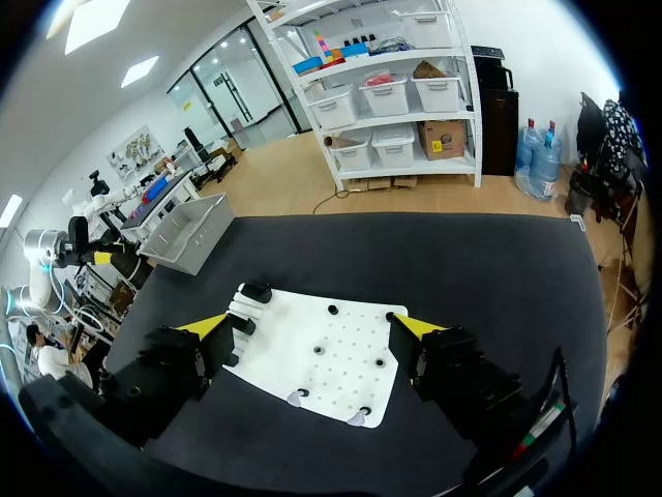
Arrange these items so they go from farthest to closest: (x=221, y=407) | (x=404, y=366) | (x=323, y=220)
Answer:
(x=323, y=220) → (x=221, y=407) → (x=404, y=366)

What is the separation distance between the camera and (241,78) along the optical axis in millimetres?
2866

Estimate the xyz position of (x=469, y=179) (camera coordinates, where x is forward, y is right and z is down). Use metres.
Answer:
(1.350, 1.164, -0.479)

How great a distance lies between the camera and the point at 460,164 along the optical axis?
1270 millimetres

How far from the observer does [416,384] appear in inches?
2.73

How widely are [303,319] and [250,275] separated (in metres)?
0.166

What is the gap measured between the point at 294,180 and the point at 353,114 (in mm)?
1169

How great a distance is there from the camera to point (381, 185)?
5.366 ft

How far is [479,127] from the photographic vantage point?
961mm

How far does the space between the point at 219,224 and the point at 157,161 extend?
4380mm

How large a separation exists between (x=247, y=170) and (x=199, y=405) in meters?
3.321

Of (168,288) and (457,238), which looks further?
(168,288)

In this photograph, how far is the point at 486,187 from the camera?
122.7cm

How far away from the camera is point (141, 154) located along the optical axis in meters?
2.975

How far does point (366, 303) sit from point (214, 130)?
4.930 meters

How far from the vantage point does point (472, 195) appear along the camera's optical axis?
1252 millimetres

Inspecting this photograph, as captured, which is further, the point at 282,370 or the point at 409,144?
the point at 409,144

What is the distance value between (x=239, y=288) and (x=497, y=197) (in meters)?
1.649

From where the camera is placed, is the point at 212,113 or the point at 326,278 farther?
the point at 212,113

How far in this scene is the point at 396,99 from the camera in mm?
1057

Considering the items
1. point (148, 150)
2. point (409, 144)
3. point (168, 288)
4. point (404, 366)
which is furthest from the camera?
point (148, 150)

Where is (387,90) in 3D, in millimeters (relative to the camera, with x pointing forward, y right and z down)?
(1019, 407, -890)

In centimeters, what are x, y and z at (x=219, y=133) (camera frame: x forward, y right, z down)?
(391.4, -209.6, -231.5)
